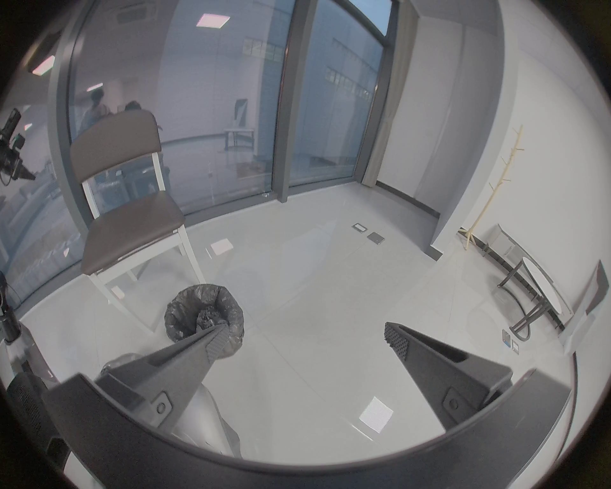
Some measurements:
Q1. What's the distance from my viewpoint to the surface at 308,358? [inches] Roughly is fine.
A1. 23

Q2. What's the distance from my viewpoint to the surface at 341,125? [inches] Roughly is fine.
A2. 65

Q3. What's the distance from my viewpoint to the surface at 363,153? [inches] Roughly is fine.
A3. 85

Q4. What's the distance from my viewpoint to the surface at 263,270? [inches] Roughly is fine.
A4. 36

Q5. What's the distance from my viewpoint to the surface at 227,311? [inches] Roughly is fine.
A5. 18

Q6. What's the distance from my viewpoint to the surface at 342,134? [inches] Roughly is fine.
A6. 69

